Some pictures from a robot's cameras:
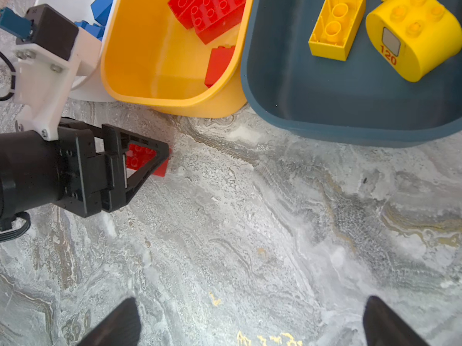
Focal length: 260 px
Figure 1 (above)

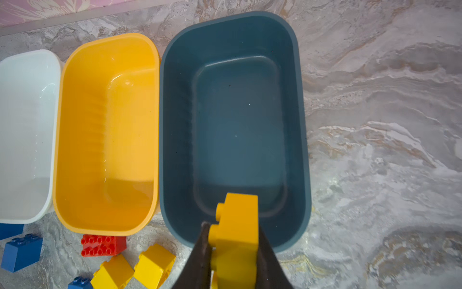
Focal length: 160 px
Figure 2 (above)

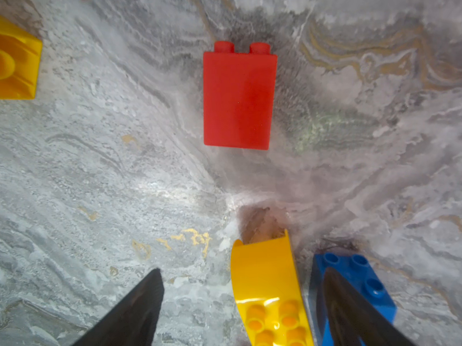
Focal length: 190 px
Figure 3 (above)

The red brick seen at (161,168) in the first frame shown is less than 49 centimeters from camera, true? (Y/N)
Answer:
Y
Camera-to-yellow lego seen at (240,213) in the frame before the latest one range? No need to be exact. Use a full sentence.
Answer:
The yellow lego seen at (240,213) in the frame before the latest one appears at a camera distance of 8 centimeters.
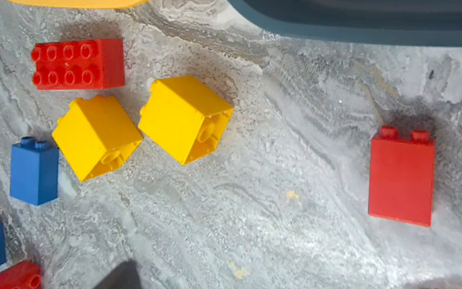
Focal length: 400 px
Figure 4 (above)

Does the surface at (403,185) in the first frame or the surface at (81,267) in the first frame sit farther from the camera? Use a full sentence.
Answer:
From the camera's viewpoint, the farther of the surface at (403,185) in the first frame and the surface at (81,267) in the first frame is the surface at (81,267) in the first frame.
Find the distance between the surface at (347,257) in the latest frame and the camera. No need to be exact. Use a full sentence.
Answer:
Measured from the camera, the surface at (347,257) in the latest frame is 24 centimeters away.
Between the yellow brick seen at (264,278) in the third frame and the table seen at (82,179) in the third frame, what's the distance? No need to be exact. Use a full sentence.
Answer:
In the real scene, the yellow brick seen at (264,278) in the third frame and the table seen at (82,179) in the third frame are separated by 13 centimeters, point to point.
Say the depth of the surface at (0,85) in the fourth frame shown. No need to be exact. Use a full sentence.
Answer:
In camera coordinates, the surface at (0,85) in the fourth frame shown has a depth of 38 centimeters.
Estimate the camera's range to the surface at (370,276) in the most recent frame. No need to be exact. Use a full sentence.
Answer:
From the lens, the surface at (370,276) in the most recent frame is about 23 centimeters away.
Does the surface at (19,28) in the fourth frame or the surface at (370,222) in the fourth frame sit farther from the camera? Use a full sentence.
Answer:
Seen from the camera, of the surface at (19,28) in the fourth frame and the surface at (370,222) in the fourth frame the further one is the surface at (19,28) in the fourth frame.
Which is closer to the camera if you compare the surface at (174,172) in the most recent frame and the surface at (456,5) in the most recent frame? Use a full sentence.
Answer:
Checking the surface at (174,172) in the most recent frame against the surface at (456,5) in the most recent frame, the one with less depth is the surface at (456,5) in the most recent frame.
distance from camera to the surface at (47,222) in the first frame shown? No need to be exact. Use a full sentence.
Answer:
Judging by eye, the surface at (47,222) in the first frame shown is 38 centimeters from the camera.
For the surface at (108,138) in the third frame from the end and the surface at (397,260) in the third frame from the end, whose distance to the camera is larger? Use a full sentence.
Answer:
For the surface at (108,138) in the third frame from the end versus the surface at (397,260) in the third frame from the end, the deeper object is the surface at (108,138) in the third frame from the end.
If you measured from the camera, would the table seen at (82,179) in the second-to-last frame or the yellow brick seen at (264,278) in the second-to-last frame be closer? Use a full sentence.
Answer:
Depth-wise, of the table seen at (82,179) in the second-to-last frame and the yellow brick seen at (264,278) in the second-to-last frame, the nearer is the yellow brick.
